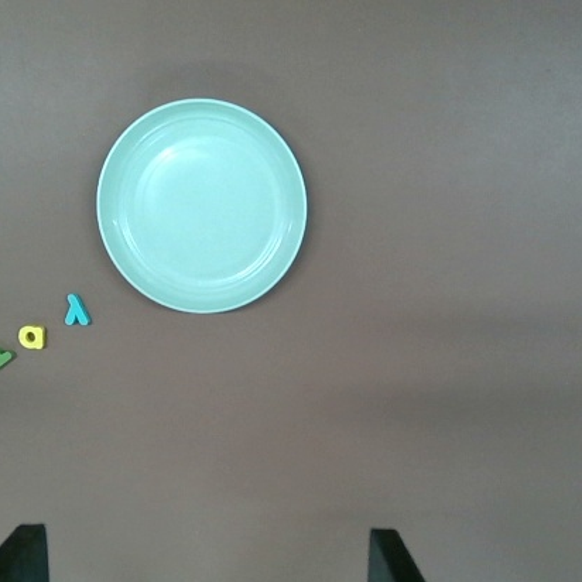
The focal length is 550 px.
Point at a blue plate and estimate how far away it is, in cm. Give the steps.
Position in the image: (199, 201)
Edges: (201, 99), (201, 312)
Size in the image = 312 - 99 = 213 px
Physical size ≈ 19.8 cm
Distance from the camera = focal length · physical size / size in the image = 550 · 19.8 / 213 = 51.1 cm
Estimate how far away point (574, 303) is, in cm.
56.1
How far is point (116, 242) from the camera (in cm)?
53.3
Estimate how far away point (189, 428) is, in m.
0.605
